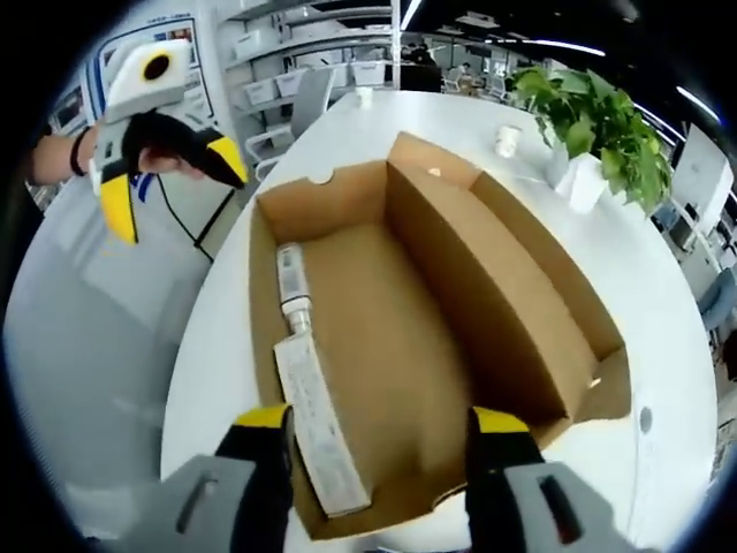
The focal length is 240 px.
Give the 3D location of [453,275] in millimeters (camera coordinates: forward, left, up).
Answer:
(194, -62, 17)

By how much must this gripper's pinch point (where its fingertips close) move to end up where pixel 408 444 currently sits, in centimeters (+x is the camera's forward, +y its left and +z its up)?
(3.6, -1.2, -6.1)

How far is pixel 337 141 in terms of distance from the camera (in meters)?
0.503

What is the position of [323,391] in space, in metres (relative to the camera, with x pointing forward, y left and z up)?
(0.135, 0.033, -0.057)

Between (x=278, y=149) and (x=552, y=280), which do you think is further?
(x=278, y=149)

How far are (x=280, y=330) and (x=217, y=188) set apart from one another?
198.9 centimetres

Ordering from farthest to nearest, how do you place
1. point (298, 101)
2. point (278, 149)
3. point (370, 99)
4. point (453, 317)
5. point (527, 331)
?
point (278, 149) → point (298, 101) → point (370, 99) → point (453, 317) → point (527, 331)

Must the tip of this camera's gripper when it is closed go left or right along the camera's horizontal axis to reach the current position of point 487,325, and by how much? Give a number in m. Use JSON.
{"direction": "right", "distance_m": 0.069}

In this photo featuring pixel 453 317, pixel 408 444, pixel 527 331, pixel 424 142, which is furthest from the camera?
pixel 424 142

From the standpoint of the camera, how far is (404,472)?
5.89 inches

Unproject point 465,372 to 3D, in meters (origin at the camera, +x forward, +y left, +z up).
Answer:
(0.195, -0.077, -0.067)

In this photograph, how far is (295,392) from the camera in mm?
133

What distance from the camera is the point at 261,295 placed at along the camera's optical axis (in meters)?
0.169

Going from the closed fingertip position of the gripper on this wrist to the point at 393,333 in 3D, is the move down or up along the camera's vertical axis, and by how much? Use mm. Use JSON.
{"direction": "up", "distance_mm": 21}

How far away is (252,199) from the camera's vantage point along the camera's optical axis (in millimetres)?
368

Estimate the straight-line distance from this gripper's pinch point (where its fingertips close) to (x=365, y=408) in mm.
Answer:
68

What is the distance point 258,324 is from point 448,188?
0.840ft

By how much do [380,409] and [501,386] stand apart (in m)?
0.097

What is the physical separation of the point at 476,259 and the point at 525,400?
0.342ft

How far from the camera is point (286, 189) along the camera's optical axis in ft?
0.741

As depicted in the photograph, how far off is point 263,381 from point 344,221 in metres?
0.222

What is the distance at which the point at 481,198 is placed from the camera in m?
0.304

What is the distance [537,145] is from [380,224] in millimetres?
722

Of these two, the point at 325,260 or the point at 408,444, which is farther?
the point at 325,260

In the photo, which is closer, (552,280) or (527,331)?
(527,331)

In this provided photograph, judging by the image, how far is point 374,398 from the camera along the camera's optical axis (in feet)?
0.612

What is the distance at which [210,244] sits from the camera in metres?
1.439
